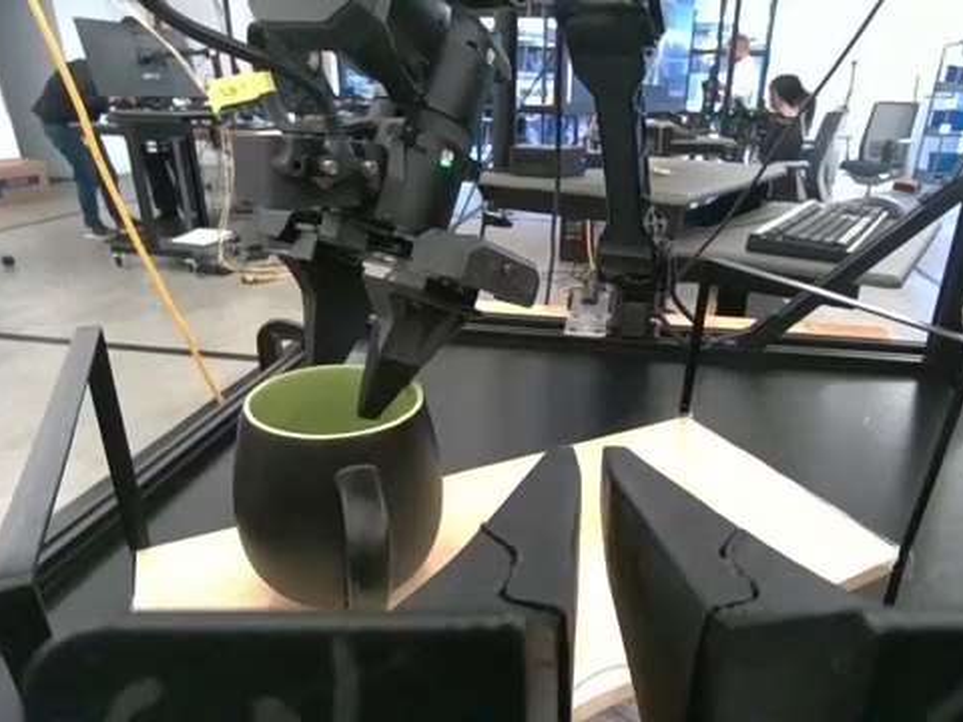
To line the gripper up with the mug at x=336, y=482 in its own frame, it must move 9.1 cm down.
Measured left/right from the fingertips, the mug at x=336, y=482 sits 9.7 cm to the left.
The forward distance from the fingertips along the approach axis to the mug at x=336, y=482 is 15.6 cm.
